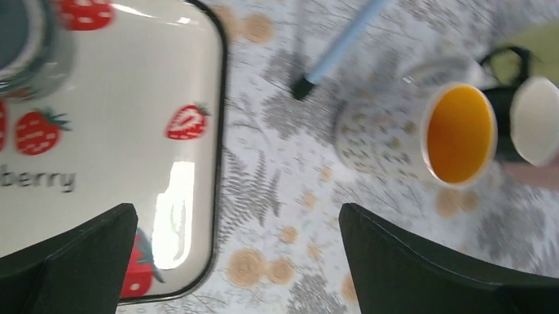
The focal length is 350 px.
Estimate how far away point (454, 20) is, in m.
0.438
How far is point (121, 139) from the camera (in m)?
0.299
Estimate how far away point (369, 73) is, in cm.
39.5
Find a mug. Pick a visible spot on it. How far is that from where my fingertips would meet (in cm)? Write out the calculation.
Where the fingertips would meet: pixel (240, 206), depth ≈ 14.9 cm
Mug: pixel (417, 133), depth ≈ 27.6 cm
Forward = object depth - fingertip depth = 27.6 - 14.9 = 12.7 cm
Right of the fingertips ≈ 13.9 cm
Down from the fingertips ≈ -4.1 cm
Distance = √(forward² + right² + down²) = √(12.7² + 13.9² + (-4.1)²) = 19.3 cm
